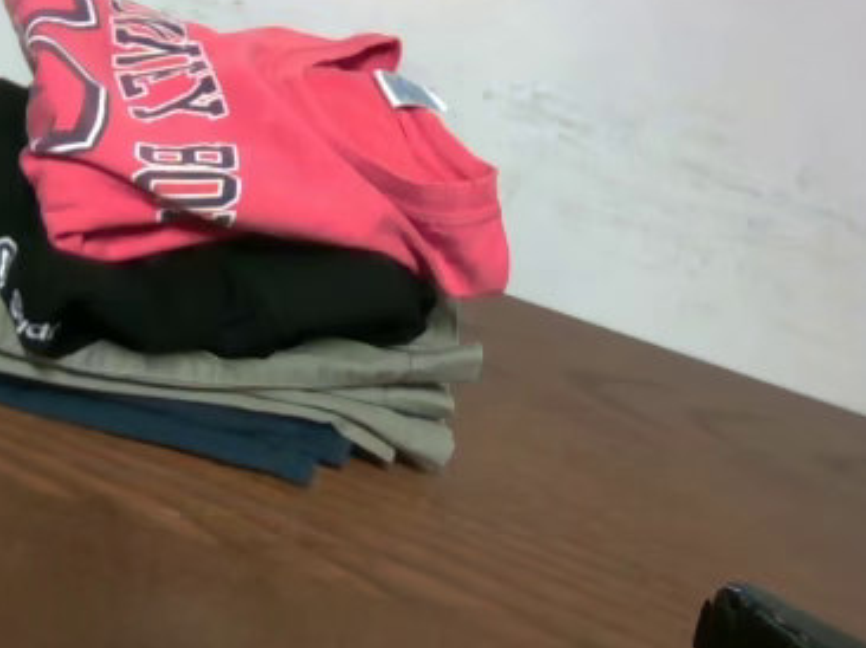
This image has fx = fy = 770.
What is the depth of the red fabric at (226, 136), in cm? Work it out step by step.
Physical span ≈ 21.4 cm
Opposite edges: (29, 117), (481, 162)
Span in pixels = √((481 - 29)² + (162 - 117)²) = 454 px
Distance from the camera = focal length · physical span / span in pixels = 770 · 21.4 / 454 = 36.3 cm
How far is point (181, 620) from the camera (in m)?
0.283
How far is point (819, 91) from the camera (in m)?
0.512
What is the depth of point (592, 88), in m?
0.527
